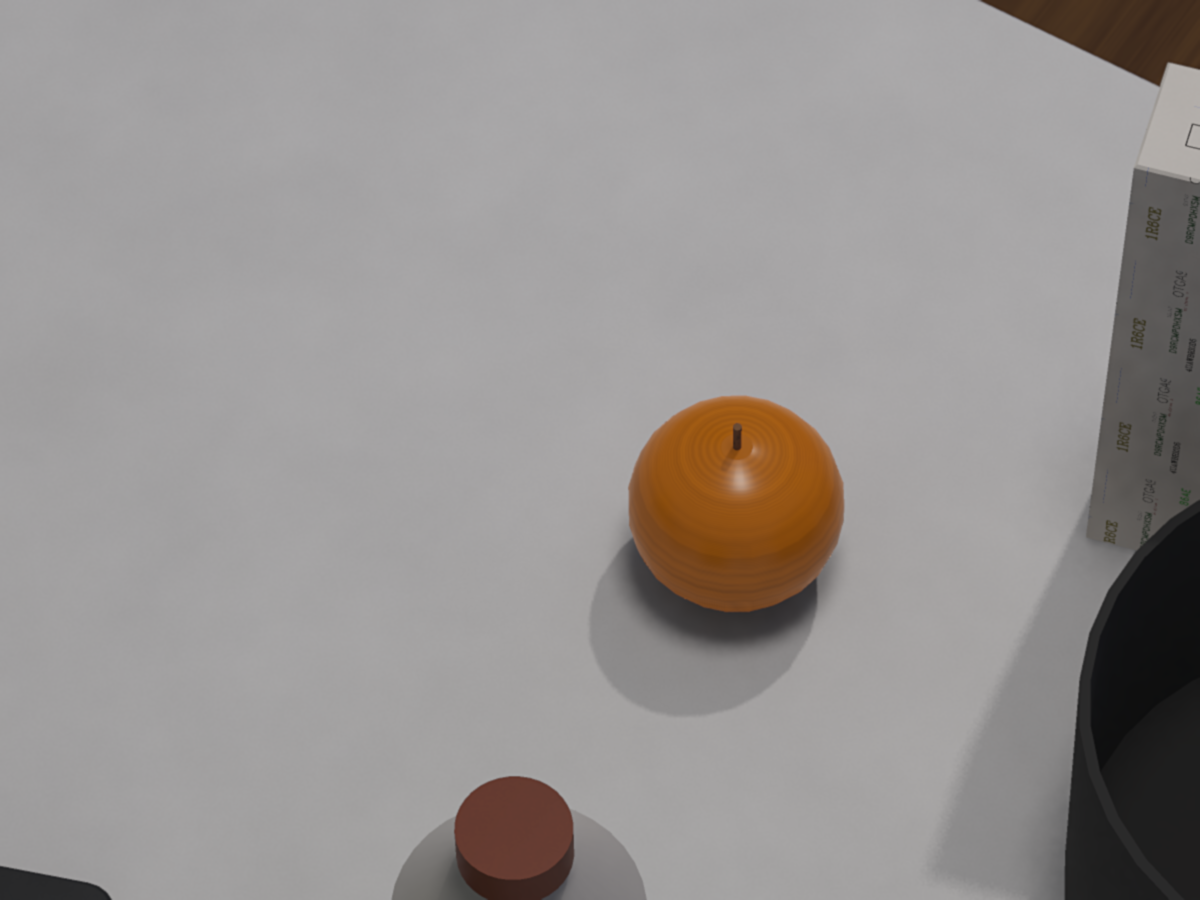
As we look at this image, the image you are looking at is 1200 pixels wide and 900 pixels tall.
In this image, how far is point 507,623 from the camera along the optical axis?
54.26 inches

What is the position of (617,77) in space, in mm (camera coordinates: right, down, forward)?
(6, -119, 1495)

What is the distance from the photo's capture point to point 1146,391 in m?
1.323

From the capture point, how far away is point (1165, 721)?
4.433 feet

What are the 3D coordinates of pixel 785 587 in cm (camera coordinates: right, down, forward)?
(5.4, 4.0, 135.1)

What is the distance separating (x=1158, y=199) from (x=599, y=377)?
0.235 metres

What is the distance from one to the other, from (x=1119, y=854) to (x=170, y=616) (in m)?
0.308

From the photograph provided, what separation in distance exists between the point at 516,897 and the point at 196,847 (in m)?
0.188

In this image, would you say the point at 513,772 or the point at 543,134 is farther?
the point at 543,134

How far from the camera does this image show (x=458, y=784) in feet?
4.420

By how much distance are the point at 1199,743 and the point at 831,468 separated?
132 mm

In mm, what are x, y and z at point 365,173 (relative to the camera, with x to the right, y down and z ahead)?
(-74, -87, 1474)

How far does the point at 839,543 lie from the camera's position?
4.569ft

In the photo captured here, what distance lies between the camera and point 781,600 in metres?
1.359

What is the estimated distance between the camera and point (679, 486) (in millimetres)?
1341

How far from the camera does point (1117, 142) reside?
58.14 inches

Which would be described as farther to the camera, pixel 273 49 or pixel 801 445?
pixel 273 49

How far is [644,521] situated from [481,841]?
198 millimetres

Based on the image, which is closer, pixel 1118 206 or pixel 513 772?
pixel 513 772

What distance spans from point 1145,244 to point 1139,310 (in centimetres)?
3.0

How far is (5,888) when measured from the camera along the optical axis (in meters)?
1.321
